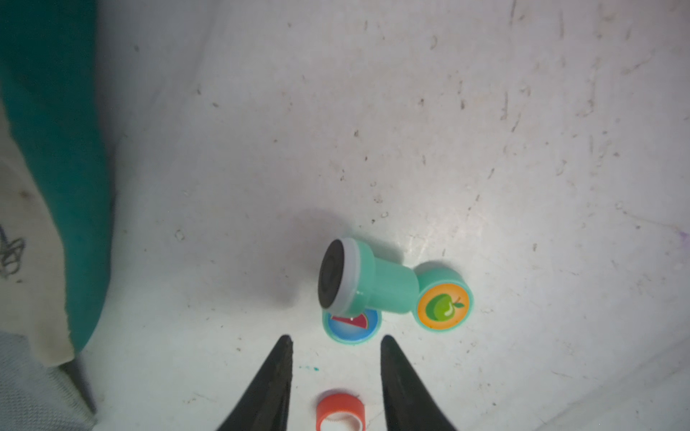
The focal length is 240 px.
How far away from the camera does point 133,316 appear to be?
111 millimetres

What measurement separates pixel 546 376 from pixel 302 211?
150 millimetres

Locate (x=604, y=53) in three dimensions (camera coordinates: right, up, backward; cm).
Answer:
(8.8, 5.0, -8.1)

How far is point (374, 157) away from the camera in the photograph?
0.09 meters

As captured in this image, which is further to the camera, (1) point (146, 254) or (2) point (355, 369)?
(2) point (355, 369)

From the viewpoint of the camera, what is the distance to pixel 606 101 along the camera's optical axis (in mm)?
85

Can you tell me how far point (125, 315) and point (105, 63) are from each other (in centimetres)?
9.8

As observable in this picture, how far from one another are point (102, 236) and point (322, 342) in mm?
99

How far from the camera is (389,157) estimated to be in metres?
0.09

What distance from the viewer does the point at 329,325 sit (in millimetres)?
105

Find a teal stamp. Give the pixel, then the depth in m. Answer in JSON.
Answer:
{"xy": [377, 285], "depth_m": 0.084}

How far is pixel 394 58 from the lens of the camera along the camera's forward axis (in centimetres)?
8.0

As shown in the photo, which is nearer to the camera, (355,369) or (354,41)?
(354,41)

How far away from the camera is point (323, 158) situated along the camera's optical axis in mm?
90

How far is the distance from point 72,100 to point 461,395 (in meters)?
0.20

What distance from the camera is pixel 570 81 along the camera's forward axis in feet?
0.27

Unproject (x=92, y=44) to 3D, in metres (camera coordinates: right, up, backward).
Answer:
(-0.076, 0.049, -0.075)

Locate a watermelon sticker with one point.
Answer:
[351,324]

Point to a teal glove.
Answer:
(47, 149)

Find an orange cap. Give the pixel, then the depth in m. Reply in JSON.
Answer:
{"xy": [339, 409], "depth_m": 0.123}

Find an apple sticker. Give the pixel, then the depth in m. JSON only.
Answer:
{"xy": [444, 304], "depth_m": 0.102}

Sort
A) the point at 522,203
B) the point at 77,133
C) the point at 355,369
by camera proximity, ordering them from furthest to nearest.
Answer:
the point at 355,369 > the point at 522,203 > the point at 77,133
